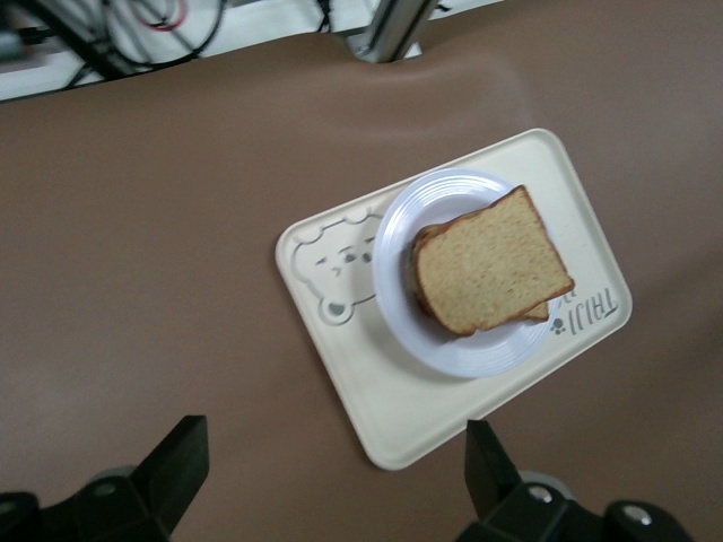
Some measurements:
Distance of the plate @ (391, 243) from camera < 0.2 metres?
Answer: no
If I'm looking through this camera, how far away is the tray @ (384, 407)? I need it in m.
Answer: about 0.445 metres
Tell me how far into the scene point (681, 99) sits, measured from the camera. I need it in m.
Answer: about 0.629 metres
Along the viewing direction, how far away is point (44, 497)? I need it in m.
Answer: about 0.358 metres
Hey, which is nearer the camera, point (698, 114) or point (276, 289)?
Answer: point (276, 289)
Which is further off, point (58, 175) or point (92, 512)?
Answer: point (58, 175)
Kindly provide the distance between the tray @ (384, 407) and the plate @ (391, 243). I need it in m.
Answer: about 0.166 metres
